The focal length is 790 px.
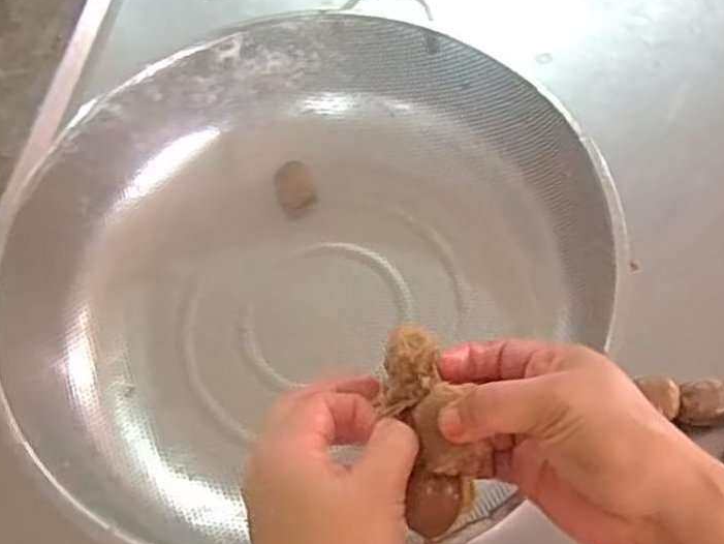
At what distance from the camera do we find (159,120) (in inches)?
24.40

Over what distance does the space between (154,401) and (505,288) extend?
0.859 feet

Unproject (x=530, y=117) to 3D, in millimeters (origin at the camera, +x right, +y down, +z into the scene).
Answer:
(117, -108, 543)

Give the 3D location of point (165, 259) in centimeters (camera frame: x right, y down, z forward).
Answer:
(-15.1, -1.0, 61.4)

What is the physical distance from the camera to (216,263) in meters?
0.62

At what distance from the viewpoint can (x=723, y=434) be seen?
524 mm

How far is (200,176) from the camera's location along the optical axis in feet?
2.11

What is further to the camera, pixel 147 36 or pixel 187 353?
pixel 147 36

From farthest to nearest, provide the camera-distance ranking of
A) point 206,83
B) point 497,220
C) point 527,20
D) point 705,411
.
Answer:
1. point 527,20
2. point 206,83
3. point 497,220
4. point 705,411

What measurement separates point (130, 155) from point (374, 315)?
0.747 feet

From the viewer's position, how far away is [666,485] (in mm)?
301

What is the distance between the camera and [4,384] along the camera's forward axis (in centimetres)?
46.5

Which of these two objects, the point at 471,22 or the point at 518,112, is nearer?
the point at 518,112

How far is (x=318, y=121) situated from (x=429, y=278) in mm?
170

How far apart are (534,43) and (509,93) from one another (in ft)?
0.60

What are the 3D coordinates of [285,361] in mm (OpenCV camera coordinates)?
(-56, 65, 580)

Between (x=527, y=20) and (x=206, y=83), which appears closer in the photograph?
(x=206, y=83)

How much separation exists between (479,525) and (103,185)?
387 millimetres

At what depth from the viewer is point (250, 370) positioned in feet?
1.89

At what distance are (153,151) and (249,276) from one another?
12.7 cm

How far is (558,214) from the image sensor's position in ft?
1.76

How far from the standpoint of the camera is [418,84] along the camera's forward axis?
602mm

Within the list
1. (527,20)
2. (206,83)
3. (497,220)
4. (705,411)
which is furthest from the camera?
(527,20)
